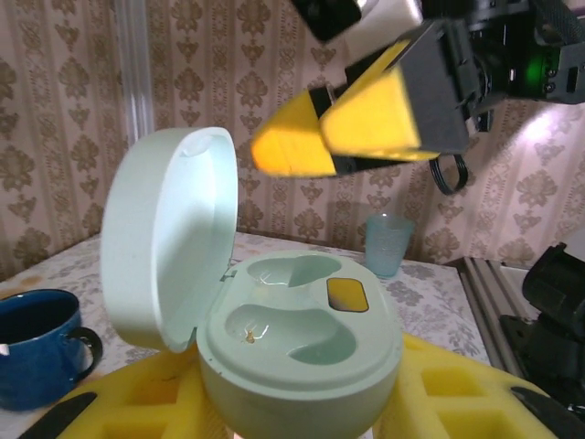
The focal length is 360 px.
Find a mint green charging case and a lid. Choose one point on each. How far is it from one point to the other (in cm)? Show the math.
Mint green charging case: pixel (322, 372), depth ≈ 5.5 cm
Lid: pixel (171, 285), depth ≈ 7.5 cm
Gap in the image plane ≈ 3.2 cm
Depth gap = 7.5 − 5.5 = 2.0 cm
Straight-line distance = √(gap in the image plane² + depth gap²) = √(3.2² + 2.0²) = 3.8 cm
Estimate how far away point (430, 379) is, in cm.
6.8
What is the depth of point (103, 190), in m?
0.742
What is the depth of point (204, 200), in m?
0.090
